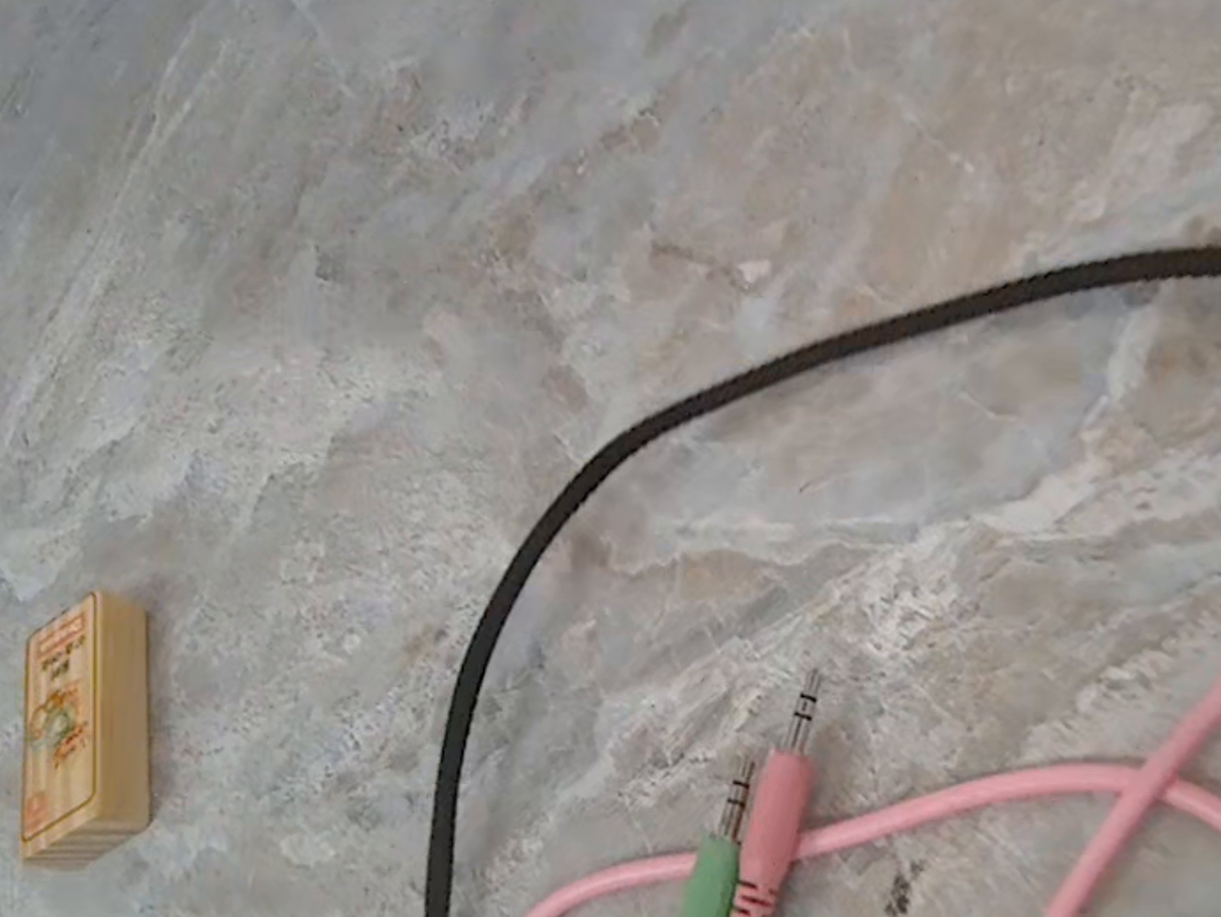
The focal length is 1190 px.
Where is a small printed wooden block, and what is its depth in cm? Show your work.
Location: (87, 659)
Edge pixels: (84, 597), (84, 861)
Apparent span = 861 - 597 = 264 px
Actual span: about 6.3 cm
Depth = focal length * actual span / apparent span = 1190 * 6.3 / 264 = 28.4 cm
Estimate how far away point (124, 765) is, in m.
0.290
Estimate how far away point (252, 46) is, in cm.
39.2
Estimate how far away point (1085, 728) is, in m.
0.193
